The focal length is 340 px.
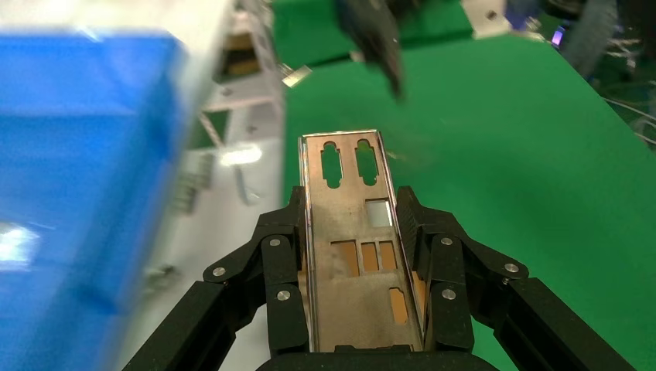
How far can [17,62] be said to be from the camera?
0.934 feet

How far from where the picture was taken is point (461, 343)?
0.078 m

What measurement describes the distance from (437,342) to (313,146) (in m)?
0.129

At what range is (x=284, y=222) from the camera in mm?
134

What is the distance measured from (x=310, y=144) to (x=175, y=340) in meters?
0.127

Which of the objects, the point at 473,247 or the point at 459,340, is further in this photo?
the point at 473,247

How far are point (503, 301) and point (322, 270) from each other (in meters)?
0.074

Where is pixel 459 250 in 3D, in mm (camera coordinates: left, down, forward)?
(-43, 20, 111)

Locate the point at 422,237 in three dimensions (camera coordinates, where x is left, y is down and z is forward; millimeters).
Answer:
(-36, 18, 128)

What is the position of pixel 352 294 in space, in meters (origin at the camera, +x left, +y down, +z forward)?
(-0.010, 0.044, 0.143)

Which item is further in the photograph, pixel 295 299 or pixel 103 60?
pixel 103 60

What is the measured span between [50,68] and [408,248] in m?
0.338

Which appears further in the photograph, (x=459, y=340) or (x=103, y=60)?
(x=103, y=60)

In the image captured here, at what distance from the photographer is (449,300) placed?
0.090 metres

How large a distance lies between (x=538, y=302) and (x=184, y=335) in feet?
0.299

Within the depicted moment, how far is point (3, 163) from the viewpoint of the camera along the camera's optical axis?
25.3 cm

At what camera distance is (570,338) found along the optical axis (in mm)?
78

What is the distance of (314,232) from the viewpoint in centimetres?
16.1

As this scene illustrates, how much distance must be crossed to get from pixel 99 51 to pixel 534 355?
13.87 inches

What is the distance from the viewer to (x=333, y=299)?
0.142 meters

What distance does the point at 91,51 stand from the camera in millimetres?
280

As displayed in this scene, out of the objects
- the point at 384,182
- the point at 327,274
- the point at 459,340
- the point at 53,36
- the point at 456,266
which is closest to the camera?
the point at 459,340

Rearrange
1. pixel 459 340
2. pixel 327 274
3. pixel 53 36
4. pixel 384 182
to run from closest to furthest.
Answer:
pixel 459 340 → pixel 327 274 → pixel 384 182 → pixel 53 36
